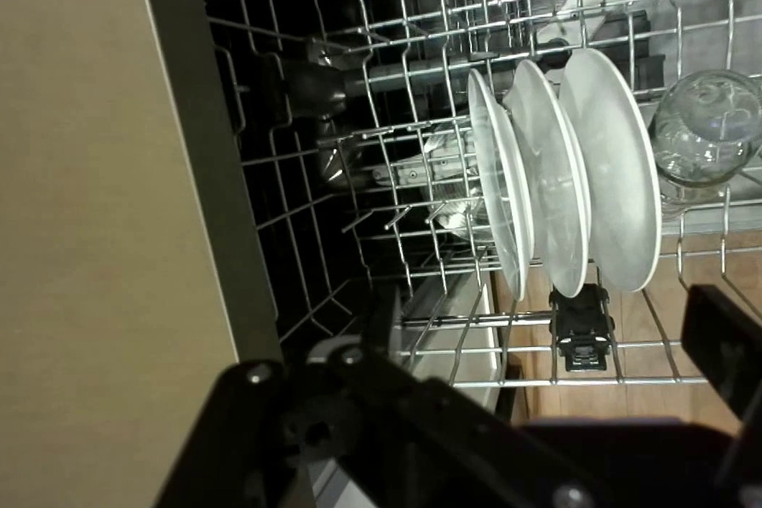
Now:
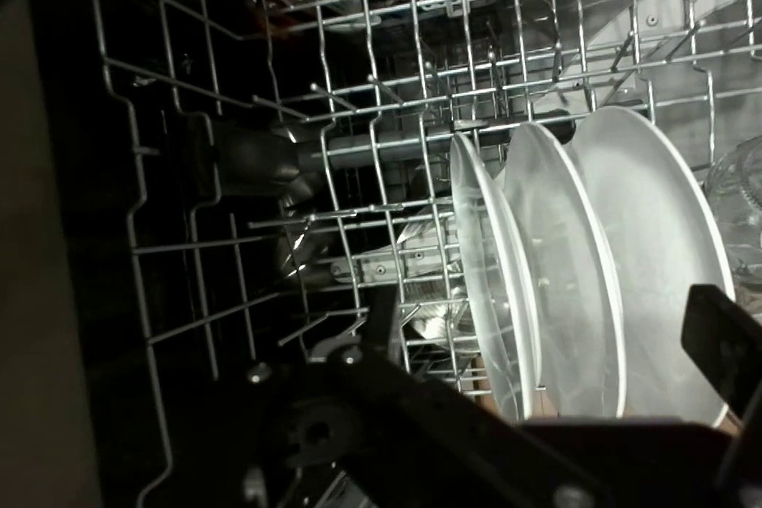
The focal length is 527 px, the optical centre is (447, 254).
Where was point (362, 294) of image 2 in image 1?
[398, 194]
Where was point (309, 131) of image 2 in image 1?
[351, 60]
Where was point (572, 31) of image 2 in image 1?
out of view
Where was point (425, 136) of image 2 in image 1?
[447, 65]
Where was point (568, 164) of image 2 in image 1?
[552, 97]
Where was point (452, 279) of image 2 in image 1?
[471, 181]
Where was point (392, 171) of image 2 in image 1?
[421, 93]
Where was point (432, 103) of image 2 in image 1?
[453, 35]
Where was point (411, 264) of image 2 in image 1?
[437, 169]
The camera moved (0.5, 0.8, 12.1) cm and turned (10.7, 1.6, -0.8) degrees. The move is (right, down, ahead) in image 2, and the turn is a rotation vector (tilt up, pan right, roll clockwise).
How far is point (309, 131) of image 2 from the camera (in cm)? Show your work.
Match in image 1: (351, 60)
Lens distortion: small
Without the rotation = (351, 60) rotated by (-10.7, -1.6, 0.8) degrees = (343, 164)
Disparity in x = 343 − 309 = 34 px
Pixels from centre = 343 − 447 = -104 px
Depth = (focal length × move right − pixels from centre × move ahead) ÷ disparity = (527 × 0.5 − (-104) × 12.1) ÷ 34 = (263.5 − (-1258.4)) ÷ 34 = 1521.9 ÷ 34 = 44.8 cm
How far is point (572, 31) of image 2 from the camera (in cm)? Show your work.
Match in image 1: out of view, so can't triangulate
Depth by eye ≈ 43.6 cm
